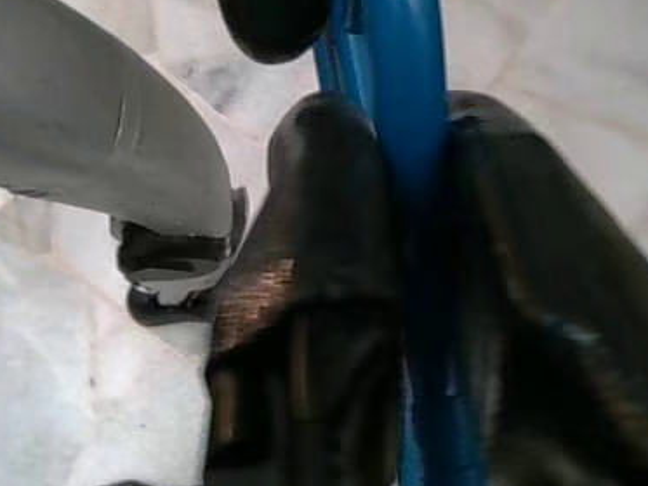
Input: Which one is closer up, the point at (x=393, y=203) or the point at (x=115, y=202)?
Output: point at (x=393, y=203)
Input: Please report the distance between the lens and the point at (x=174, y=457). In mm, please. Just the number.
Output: 759
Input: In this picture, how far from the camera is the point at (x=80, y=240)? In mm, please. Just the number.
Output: 864
